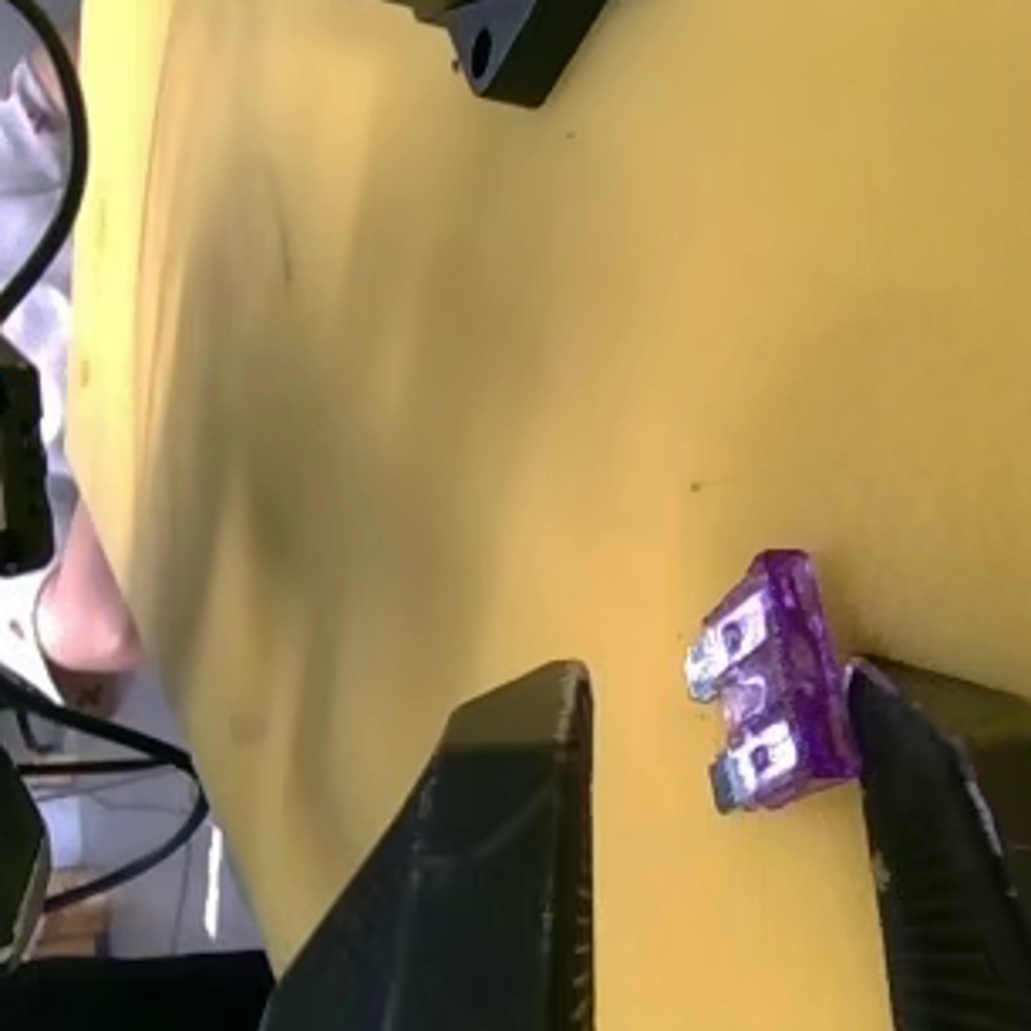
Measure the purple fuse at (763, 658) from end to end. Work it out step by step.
Physical span ≈ 1.8 cm
Edges: (744, 577), (796, 797)
Span in pixels = √((796 - 744)² + (797 - 577)²) = 226 px
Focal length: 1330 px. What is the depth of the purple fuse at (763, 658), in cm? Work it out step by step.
Distance = focal length · physical span / span in pixels = 1330 · 1.8 / 226 = 10.6 cm
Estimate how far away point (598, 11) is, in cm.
13.2
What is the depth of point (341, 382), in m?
0.21
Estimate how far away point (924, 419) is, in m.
0.09
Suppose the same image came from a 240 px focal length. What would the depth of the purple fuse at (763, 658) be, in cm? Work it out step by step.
Distance = focal length · physical span / span in pixels = 240 · 1.8 / 226 = 1.9 cm
